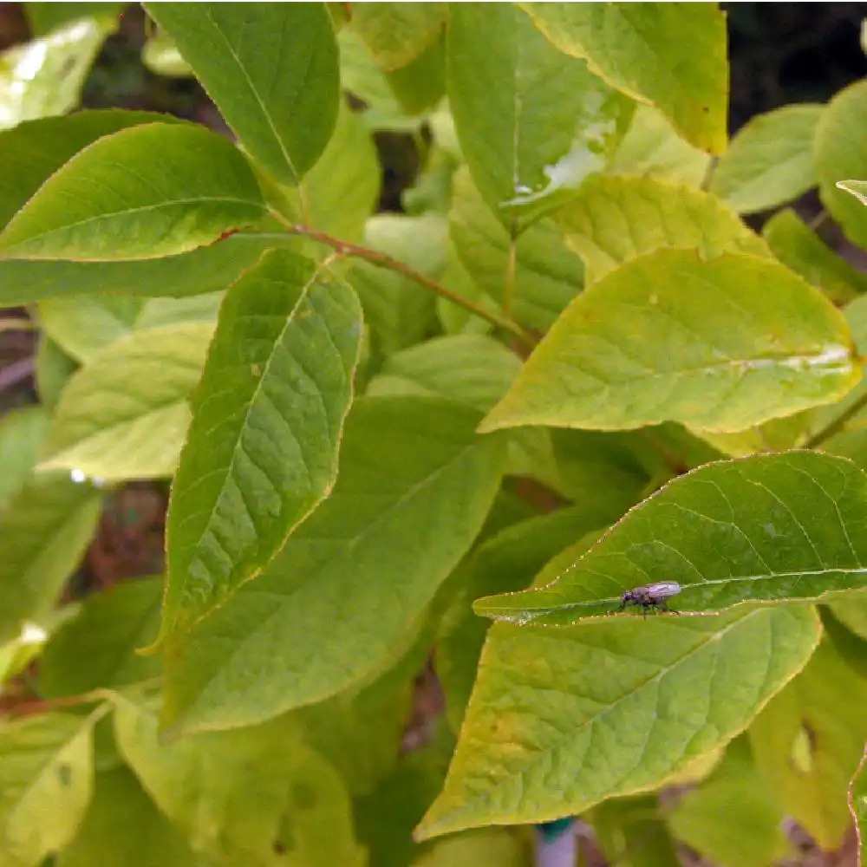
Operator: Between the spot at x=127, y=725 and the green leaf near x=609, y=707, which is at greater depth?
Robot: the spot at x=127, y=725
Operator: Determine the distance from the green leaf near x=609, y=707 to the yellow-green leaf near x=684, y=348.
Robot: 4.8 cm
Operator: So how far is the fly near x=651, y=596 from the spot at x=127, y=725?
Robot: 11.9 cm
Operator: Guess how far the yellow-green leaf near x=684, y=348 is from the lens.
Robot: 16.9 cm
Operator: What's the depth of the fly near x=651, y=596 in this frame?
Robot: 14.6 cm
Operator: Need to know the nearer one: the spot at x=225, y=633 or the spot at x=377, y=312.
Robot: the spot at x=225, y=633
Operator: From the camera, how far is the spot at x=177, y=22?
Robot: 16.5 cm
